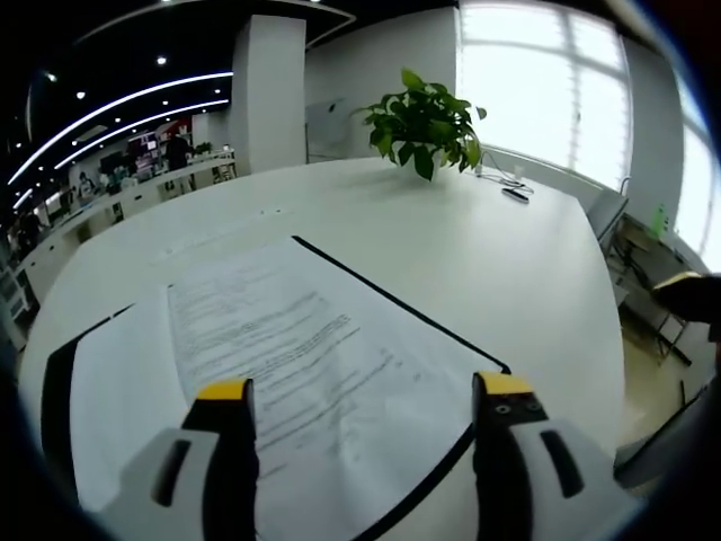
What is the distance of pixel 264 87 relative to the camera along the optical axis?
1.843 m

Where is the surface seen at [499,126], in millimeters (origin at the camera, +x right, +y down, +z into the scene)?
(1237, -1297, 1595)

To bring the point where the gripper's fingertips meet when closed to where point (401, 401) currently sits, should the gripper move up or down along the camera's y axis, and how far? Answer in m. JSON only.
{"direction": "down", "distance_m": 0.020}

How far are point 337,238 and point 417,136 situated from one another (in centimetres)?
44.7

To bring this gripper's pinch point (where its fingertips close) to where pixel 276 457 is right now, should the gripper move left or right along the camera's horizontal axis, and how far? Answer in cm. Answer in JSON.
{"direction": "left", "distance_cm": 5.0}

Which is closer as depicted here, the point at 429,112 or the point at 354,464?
the point at 354,464

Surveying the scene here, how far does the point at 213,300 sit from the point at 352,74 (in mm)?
3410

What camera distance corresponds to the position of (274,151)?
2.349 metres

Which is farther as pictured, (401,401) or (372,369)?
(372,369)

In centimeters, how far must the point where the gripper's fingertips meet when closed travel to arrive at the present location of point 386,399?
2.4

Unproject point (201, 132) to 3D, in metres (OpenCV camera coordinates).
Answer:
(-4.272, -3.628, 4.372)

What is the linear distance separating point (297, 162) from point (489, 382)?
3040 mm

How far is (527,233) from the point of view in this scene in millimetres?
389

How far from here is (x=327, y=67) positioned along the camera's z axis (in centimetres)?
256.9

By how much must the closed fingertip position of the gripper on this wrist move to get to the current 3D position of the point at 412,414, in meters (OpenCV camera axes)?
(0.025, 0.025, 0.001)

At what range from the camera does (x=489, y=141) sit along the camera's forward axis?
1.731 m

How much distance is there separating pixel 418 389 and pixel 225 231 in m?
0.388

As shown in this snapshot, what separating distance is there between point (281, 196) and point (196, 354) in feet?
1.535

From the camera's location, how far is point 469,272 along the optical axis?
0.268m

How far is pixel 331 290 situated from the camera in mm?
217

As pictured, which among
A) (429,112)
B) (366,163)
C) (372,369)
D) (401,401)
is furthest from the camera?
(366,163)

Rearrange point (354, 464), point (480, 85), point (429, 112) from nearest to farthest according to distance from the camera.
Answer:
1. point (354, 464)
2. point (429, 112)
3. point (480, 85)

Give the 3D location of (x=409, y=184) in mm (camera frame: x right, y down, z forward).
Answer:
(138, -255, 664)

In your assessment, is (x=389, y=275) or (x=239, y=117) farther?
(x=239, y=117)

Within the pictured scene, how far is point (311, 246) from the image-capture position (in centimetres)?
31.3

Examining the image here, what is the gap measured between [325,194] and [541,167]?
6.504 feet

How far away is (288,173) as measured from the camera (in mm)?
827
